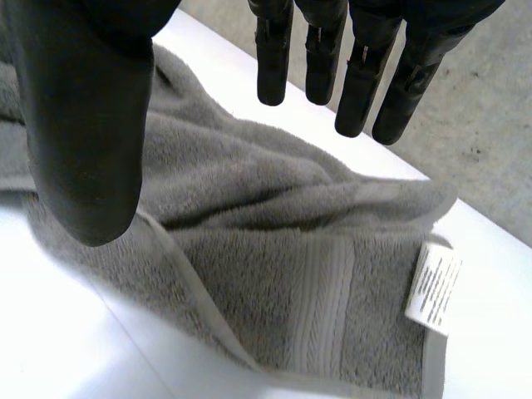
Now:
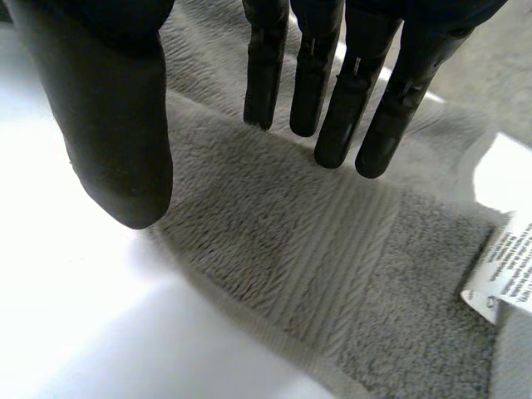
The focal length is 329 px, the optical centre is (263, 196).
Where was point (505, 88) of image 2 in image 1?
[427, 136]
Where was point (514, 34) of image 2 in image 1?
[432, 92]
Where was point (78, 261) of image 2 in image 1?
[19, 370]
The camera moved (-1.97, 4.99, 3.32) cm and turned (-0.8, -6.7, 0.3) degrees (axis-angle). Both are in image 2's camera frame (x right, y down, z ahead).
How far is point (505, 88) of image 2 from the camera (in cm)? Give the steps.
In image 1: (427, 136)
Lens distortion: small
Without the rotation = (427, 136) rotated by (0.8, 6.7, -0.3) degrees = (478, 126)
Shift in y = 126 - 88 = 38 px
Pixels from centre = 126 - 196 = -70 px
Depth = (focal length · move down - pixels from centre · move ahead) / shift = (329 · 4.99 - (-70) · 3.32) / 38 = (1641.71 - (-232.4)) / 38 = 1874.11 / 38 = 49.3 cm
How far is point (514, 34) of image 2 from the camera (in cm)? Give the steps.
In image 1: (432, 92)
Lens distortion: small
Without the rotation = (432, 92) rotated by (0.8, 6.7, -0.3) degrees = (484, 78)
Shift in y = 78 - 34 = 44 px
Pixels from centre = 78 - 196 = -118 px
Depth = (focal length · move down - pixels from centre · move ahead) / shift = (329 · 4.99 - (-118) · 3.32) / 44 = (1641.71 - (-391.76)) / 44 = 2033.47 / 44 = 46.2 cm
